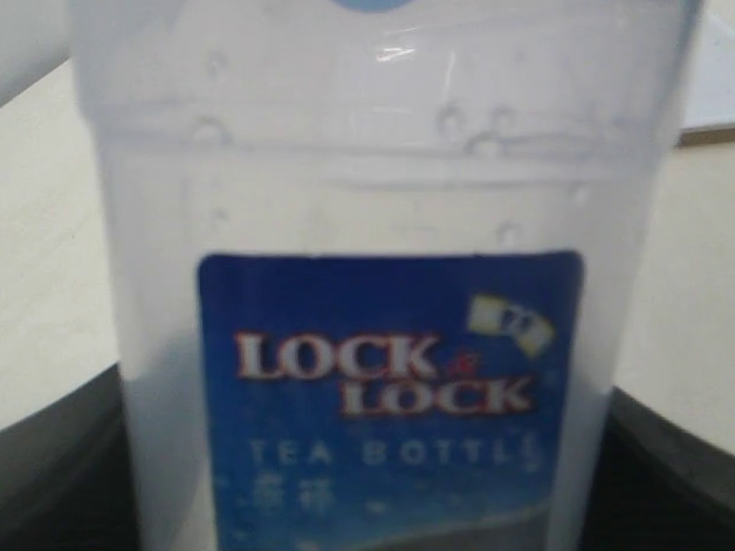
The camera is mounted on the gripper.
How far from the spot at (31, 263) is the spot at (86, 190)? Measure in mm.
Around 65 mm, point to point.

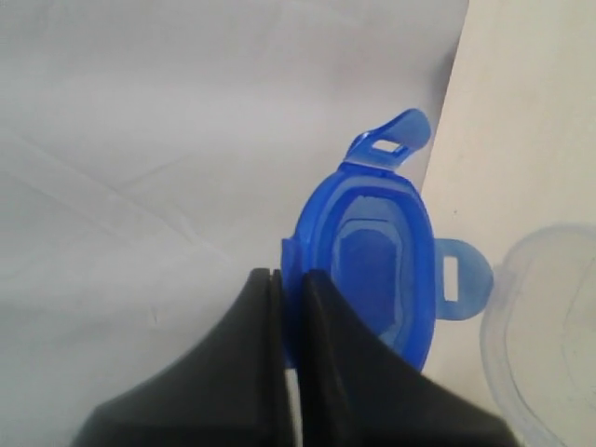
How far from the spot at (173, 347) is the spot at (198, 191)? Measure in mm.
Around 158 mm, point to point.

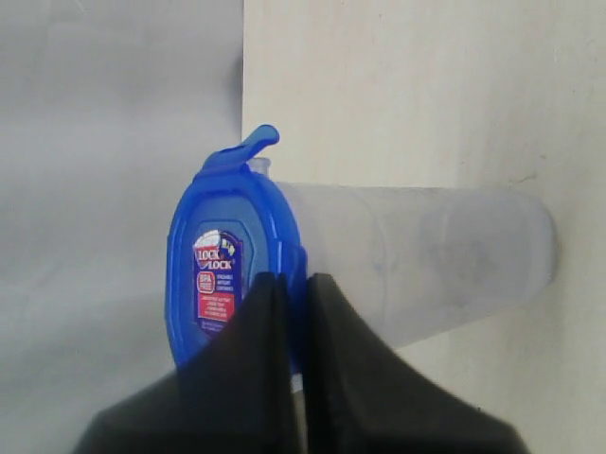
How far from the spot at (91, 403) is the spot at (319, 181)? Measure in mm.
Around 319 mm, point to point.

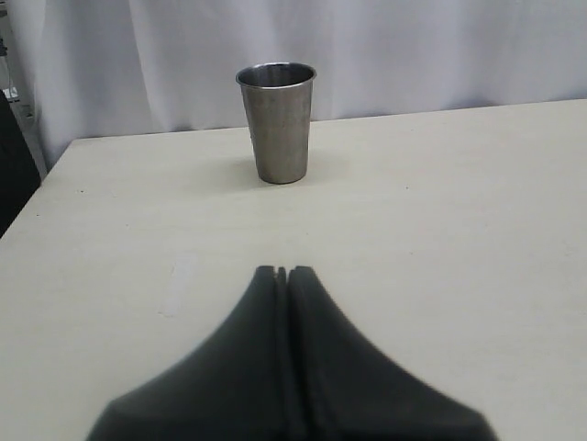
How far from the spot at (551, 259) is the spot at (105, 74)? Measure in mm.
Around 573 mm, point to point.

